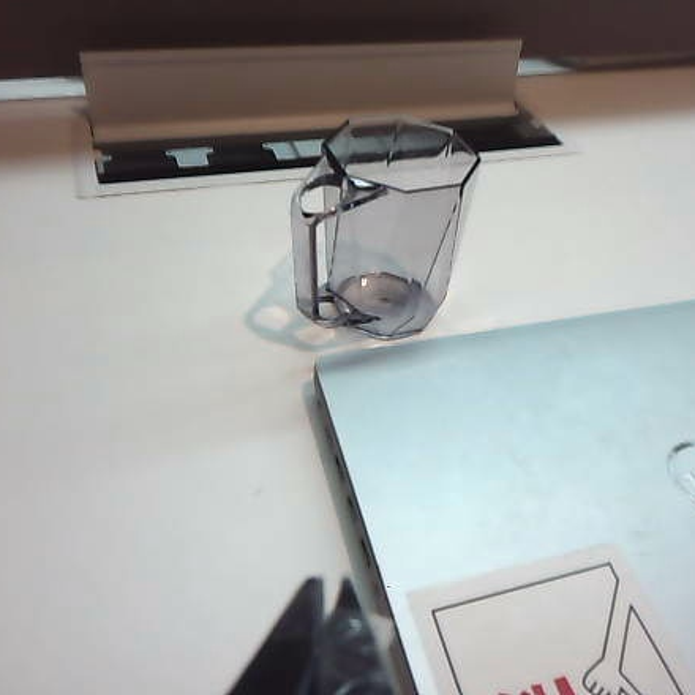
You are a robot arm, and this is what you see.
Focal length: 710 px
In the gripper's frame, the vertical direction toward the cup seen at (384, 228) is down.
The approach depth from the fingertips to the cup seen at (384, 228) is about 0.27 meters.
